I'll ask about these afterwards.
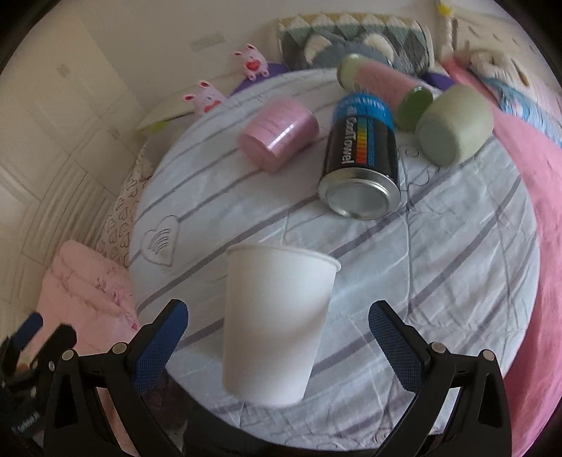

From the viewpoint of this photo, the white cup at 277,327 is 10 cm away.
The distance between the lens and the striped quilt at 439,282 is 13 cm.
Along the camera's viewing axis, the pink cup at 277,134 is 19 cm out.
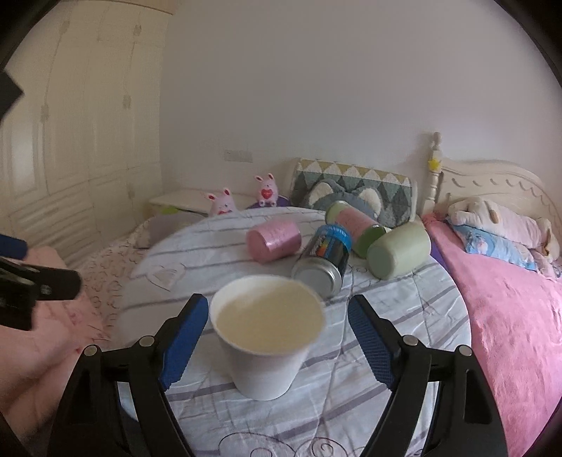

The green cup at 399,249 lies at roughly 28 cm from the camera.
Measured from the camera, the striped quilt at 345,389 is 15 cm away.
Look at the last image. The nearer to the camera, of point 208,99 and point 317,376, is point 317,376.
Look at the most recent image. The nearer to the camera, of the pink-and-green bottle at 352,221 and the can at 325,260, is the can.
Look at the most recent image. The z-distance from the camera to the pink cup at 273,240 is 32 cm.
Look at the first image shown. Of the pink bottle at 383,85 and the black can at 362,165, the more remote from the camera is the pink bottle.
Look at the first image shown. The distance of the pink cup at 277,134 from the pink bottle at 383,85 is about 15 cm.
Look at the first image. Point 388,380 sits 11 cm from the camera.
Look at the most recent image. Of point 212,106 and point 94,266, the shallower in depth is point 94,266.
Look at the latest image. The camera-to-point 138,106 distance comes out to 137 cm.
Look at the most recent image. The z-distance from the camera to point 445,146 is 90 cm.
